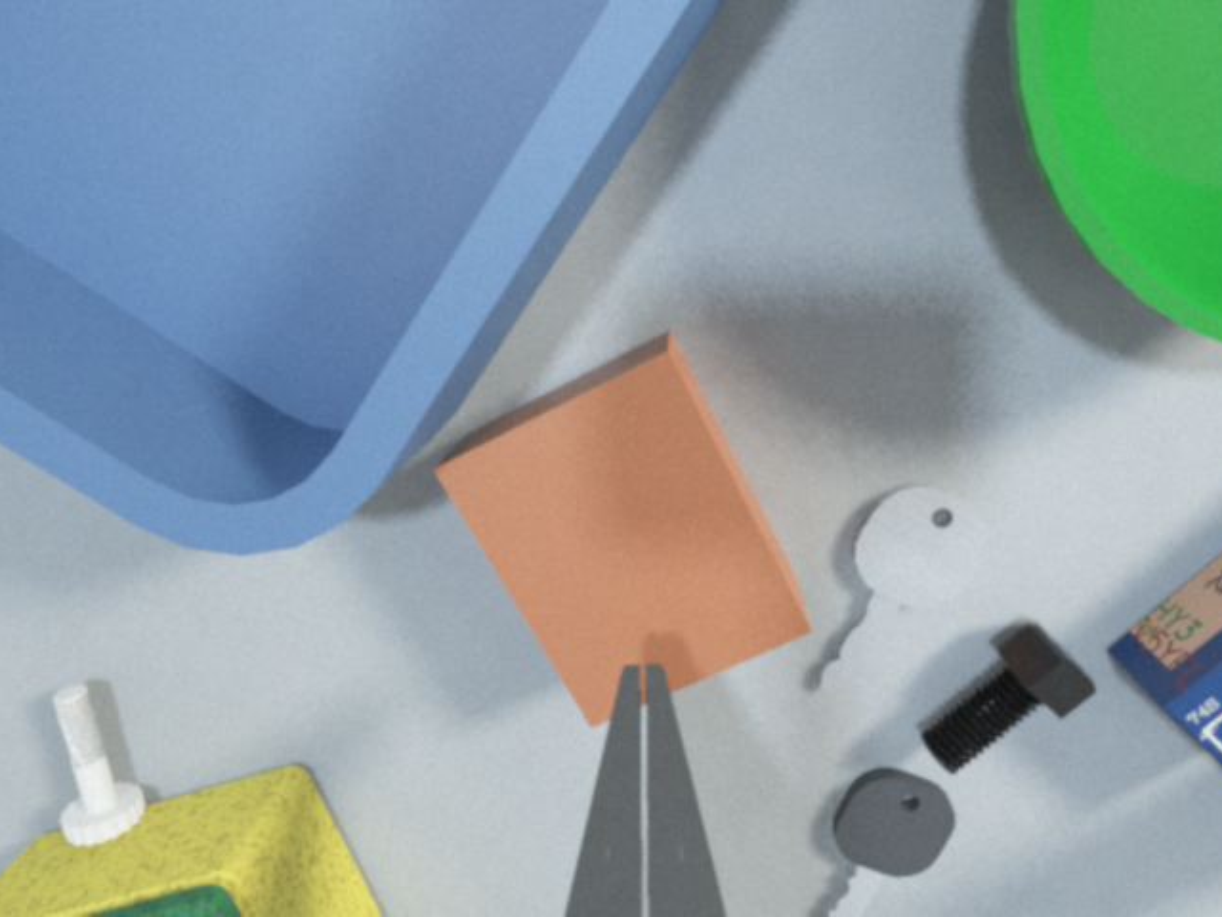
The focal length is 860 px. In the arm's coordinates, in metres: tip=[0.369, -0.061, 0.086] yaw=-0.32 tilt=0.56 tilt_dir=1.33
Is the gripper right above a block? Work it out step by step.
Block: pixel (627, 528)
Where the gripper would land: (648, 614)
Gap right in the picture ~ -0.003 m
Gap up in the picture ~ 0.016 m
Picture right, in the arm's axes = (cos(yaw), sin(yaw)) = (cos(-0.32), sin(-0.32)) = (0.949, -0.315)
Picture up, in the arm's axes = (-sin(yaw), cos(yaw)) = (0.315, 0.949)
Move = gap right * picture right + gap up * picture up = -0.003 * (0.949, -0.315) + 0.016 * (0.315, 0.949) = (0.002, 0.016) m
Goal = tip + move = (0.369, -0.061) + (0.002, 0.016) = (0.371, -0.045) m
Length of the move = sqrt(0.002**2 + 0.016**2) = 0.016 m
Lined up (within 0.02 m)? 0.016 < 0.02, so yes
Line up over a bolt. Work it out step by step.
Bolt: pixel (1011, 698)
Where the gripper would land: (648, 614)
Gap right in the picture ~ 0.066 m
Gap up in the picture ~ -0.021 m
Picture right, in the arm's axes = (cos(yaw), sin(yaw)) = (cos(-0.32), sin(-0.32)) = (0.949, -0.315)
Picture up, in the arm's axes = (-sin(yaw), cos(yaw)) = (0.315, 0.949)
Move = gap right * picture right + gap up * picture up = 0.066 * (0.949, -0.315) + (-0.021) * (0.315, 0.949) = (0.056, -0.041) m
Goal = tip + move = (0.369, -0.061) + (0.056, -0.041) = (0.425, -0.102) m
Length of the move = sqrt(0.056**2 + (-0.041)**2) = 0.069 m
Already lined up (within 0.02 m)? 0.069 >= 0.02, so no
